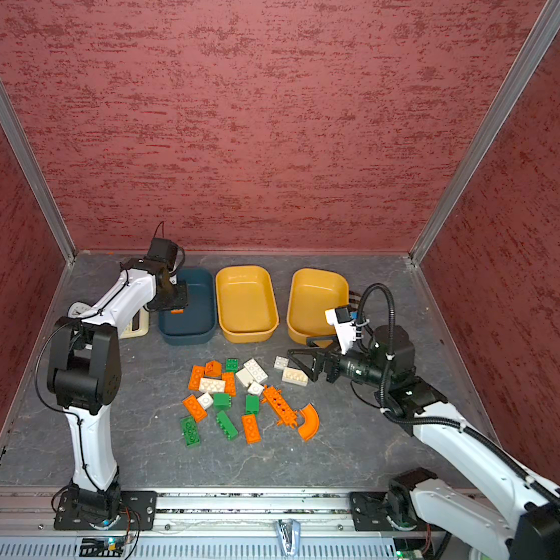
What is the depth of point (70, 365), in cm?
54.5
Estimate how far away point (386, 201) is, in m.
1.127
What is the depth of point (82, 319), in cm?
55.6
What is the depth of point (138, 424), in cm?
87.2
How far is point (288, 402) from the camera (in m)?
0.907
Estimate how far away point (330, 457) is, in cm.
83.0
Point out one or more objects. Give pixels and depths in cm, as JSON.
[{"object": "green lego cube", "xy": [252, 403], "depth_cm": 87.9}, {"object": "white 2x4 lego brick", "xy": [252, 371], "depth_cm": 94.8}, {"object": "orange long lego beam", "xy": [273, 397], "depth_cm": 90.4}, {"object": "orange curved lego piece", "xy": [309, 428], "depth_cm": 86.1}, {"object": "green long lego brick", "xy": [227, 425], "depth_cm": 84.6}, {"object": "orange 2x4 lego", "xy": [252, 433], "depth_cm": 85.2}]
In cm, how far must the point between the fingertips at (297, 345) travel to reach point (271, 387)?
18.8
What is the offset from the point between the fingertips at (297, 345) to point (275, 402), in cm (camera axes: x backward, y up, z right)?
-10.8, -15.8, -3.4
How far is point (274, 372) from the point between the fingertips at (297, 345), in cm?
19.9
